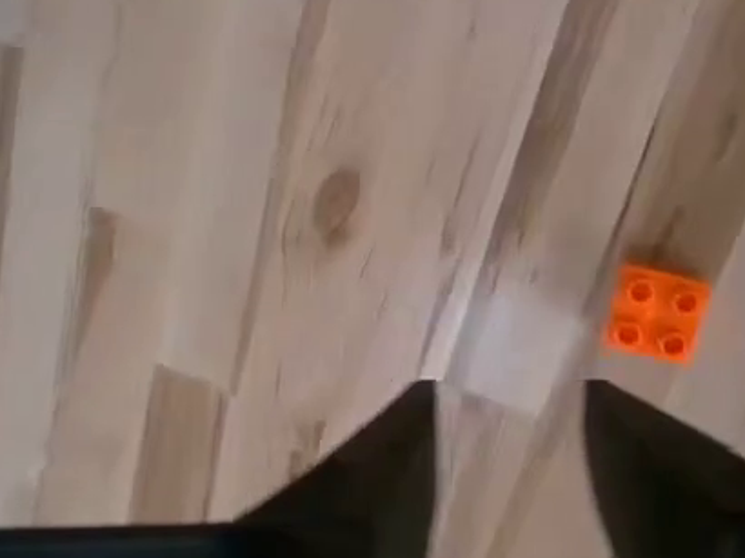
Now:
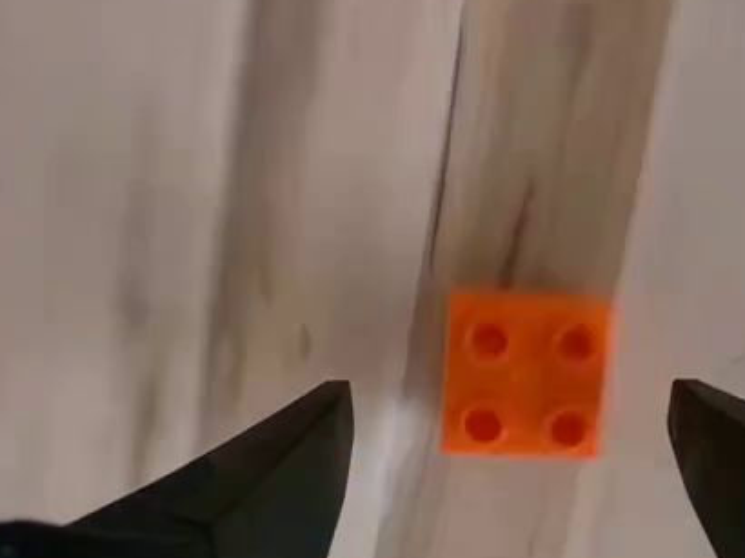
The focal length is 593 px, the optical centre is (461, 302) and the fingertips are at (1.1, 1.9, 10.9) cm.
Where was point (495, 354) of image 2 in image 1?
[642, 300]
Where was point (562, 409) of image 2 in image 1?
[672, 335]
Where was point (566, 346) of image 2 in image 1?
[681, 303]
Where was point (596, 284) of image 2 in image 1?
[705, 274]
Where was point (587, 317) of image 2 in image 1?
[696, 290]
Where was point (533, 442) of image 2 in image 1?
[653, 348]
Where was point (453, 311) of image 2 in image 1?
[622, 274]
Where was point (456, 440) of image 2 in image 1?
[612, 339]
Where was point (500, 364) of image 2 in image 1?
[644, 305]
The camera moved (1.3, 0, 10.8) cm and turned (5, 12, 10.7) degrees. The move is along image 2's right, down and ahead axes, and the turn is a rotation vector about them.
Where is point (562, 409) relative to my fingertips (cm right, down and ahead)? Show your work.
Same point in image 1: (672, 335)
Lens distortion: small
Corrected for the turn = (672, 335) rotated by (-5, -12, -10.7) degrees = (548, 357)
Disparity in y = 357 - 409 = -52 px
Pixels from centre = 357 - 302 = 55 px
Depth = (focal length * move down - pixels from centre * move ahead) / disparity = (593 * 0 - 55 * 10.8) / (-52) = (0 - 594) / (-52) = -594 / (-52) = 11.4 cm
Right of the camera = (x - centre x) * depth / focal length = (562 - 461) * 11.4 / 593 = 1.9 cm
Down from the camera = (y - centre y) * depth / focal length = (409 - 302) * 11.4 / 593 = 2.1 cm
Offset = (right, down, depth) - fingertips = (1.9, 2.1, 11.4) - (1.1, 1.9, 10.9) = (0.8, 0.2, 0.5) cm
Between the fingers? yes
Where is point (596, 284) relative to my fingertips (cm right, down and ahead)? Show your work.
Same point in image 1: (705, 274)
Lens distortion: small
Corrected for the turn = (705, 274) rotated by (-5, -12, -10.7) degrees = (566, 295)
Disparity in x = 566 - 596 = -30 px
Pixels from centre = 566 - 461 = 105 px
Depth = (focal length * move right - pixels from centre * move ahead) / disparity = (593 * 1.3 - 105 * 10.8) / (-30) = (770.9 - 1134) / (-30) = -363.1 / (-30) = 12.1 cm
Right of the camera = (x - centre x) * depth / focal length = (596 - 461) * 12.1 / 593 = 2.8 cm
Down from the camera = (y - centre y) * depth / focal length = (284 - 302) * 12.1 / 593 = -0.4 cm
Offset = (right, down, depth) - fingertips = (2.8, -0.4, 12.1) - (1.1, 1.9, 10.9) = (1.7, -2.3, 1.2) cm
Between the fingers? no
